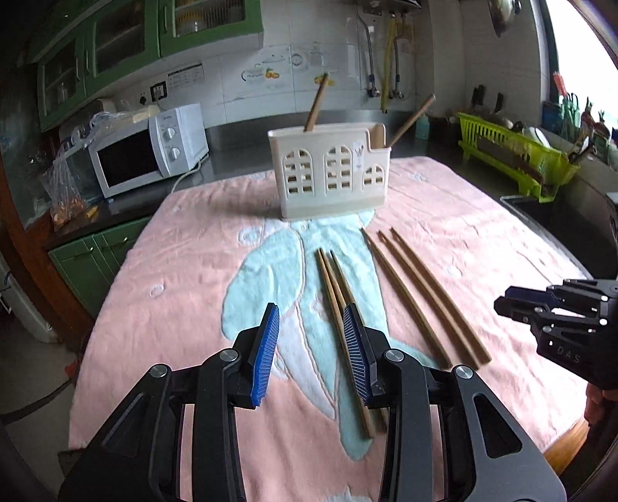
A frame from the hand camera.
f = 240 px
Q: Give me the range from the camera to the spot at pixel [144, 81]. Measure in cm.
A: 70.2 cm or so.
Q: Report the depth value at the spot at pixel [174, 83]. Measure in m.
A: Close to 0.766 m.
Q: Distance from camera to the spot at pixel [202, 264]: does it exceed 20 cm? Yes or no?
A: Yes.
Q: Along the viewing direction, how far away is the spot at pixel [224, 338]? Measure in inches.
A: Roughly 8.8 in from the viewpoint.
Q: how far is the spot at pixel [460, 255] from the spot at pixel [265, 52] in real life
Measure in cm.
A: ~111.0 cm
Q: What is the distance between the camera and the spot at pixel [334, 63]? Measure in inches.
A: It's about 34.4 in away.
